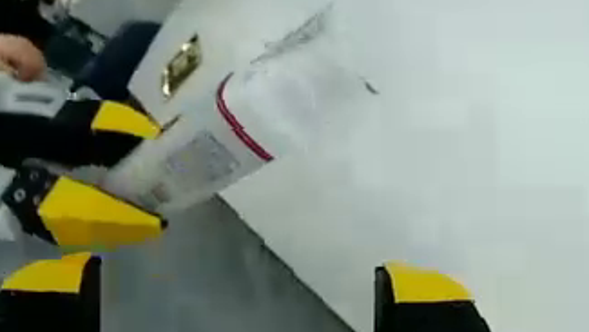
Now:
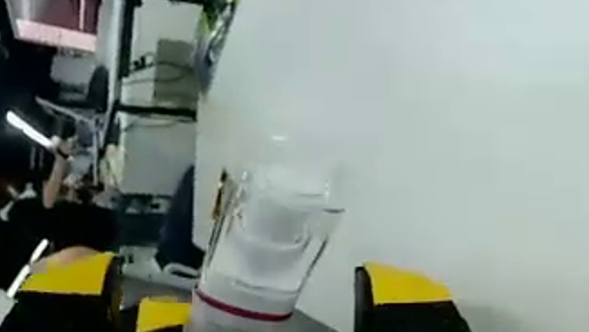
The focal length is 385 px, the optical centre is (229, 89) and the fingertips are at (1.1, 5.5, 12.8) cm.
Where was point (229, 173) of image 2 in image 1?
[201, 39]
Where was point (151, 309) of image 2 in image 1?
[114, 110]
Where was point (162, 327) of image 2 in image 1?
[118, 131]
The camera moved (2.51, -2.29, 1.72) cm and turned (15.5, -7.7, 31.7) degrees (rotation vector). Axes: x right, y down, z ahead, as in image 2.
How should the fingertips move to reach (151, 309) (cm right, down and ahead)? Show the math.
Same point in image 1: (114, 110)
Lens distortion: too large to triangulate
Depth ≈ 14.7 cm
Right of the camera ≈ -3.5 cm
Down from the camera ≈ 9.7 cm
Offset = (right, down, depth) - fingertips = (-3.5, 9.7, 14.7) - (1.1, 5.5, 12.8) = (-4.6, 4.2, 1.9) cm
Between the fingers? no
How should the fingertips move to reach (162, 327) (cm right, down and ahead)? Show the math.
Same point in image 1: (118, 131)
Lens distortion: too large to triangulate
Depth ≈ 13.9 cm
Right of the camera ≈ -2.9 cm
Down from the camera ≈ 10.1 cm
Offset = (right, down, depth) - fingertips = (-2.9, 10.1, 13.9) - (1.1, 5.5, 12.8) = (-4.0, 4.6, 1.1) cm
Between the fingers? no
